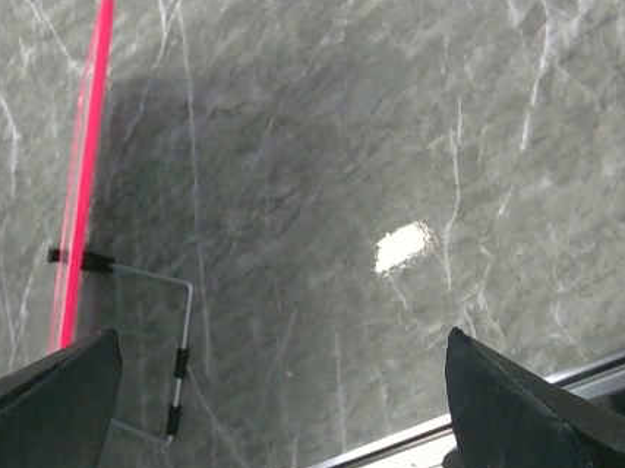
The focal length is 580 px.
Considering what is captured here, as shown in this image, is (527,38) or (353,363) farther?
(353,363)

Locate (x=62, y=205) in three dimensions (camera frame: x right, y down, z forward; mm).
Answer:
(-261, -30, 595)

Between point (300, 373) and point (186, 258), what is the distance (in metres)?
0.150

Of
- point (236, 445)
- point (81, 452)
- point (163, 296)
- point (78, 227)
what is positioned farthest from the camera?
point (163, 296)

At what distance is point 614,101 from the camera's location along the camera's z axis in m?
0.359

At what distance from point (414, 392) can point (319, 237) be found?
137 mm

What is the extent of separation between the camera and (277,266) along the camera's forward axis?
0.467m

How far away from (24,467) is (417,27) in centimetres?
39.6

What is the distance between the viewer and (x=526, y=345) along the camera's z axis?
0.375 meters

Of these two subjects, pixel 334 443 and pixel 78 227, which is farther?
pixel 334 443

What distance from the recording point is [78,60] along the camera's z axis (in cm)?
59.0

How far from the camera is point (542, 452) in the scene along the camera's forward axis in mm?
86

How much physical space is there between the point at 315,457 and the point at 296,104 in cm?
28.1

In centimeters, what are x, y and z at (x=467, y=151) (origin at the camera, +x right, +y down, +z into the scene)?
(10.6, -5.6, 40.0)

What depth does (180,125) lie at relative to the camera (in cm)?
52.2

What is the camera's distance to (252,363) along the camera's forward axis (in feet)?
1.561

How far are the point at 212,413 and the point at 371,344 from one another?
16.5 cm

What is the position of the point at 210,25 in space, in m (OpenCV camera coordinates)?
(-0.089, -0.181, 0.511)

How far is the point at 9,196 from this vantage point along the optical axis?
0.639 m

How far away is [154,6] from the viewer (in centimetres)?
54.3

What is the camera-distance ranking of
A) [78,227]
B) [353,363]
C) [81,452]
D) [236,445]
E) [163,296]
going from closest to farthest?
[81,452] < [78,227] < [353,363] < [236,445] < [163,296]

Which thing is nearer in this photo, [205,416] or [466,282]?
[466,282]

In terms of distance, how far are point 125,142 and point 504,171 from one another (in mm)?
353
